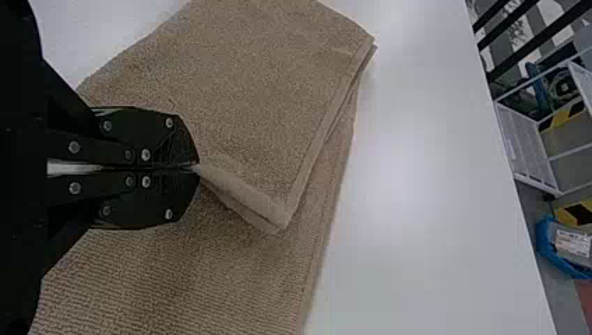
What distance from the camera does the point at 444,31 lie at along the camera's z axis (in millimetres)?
481

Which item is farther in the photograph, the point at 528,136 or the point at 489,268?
the point at 528,136

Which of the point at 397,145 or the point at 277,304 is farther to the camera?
the point at 397,145

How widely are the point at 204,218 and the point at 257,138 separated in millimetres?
74

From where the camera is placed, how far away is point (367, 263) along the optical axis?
24.5cm

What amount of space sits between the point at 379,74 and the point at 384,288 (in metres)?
0.24

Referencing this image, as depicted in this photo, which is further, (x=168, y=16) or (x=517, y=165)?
(x=517, y=165)

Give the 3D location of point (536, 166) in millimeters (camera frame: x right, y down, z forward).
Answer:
(1401, 4, 1780)

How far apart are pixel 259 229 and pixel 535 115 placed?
256.4cm

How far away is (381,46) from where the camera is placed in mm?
391

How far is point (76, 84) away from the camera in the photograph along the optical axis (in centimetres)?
21.8

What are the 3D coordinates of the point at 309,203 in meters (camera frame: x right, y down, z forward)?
(0.007, 0.029, 0.238)

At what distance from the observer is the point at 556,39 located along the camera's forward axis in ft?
8.79

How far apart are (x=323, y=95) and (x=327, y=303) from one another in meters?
0.18

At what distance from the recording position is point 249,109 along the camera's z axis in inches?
9.82

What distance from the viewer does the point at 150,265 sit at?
18.5 centimetres

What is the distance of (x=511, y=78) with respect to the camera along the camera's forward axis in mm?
2282

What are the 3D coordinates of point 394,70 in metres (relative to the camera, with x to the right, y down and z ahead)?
(0.118, -0.120, 0.379)

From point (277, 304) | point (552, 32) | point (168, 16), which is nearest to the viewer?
point (277, 304)

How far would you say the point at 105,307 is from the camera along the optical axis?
0.17 metres

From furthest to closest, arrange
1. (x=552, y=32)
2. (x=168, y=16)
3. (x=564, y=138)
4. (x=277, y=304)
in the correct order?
(x=564, y=138) > (x=552, y=32) > (x=168, y=16) > (x=277, y=304)

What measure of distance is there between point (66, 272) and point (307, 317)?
149 mm

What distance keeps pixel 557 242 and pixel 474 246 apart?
170.7 centimetres
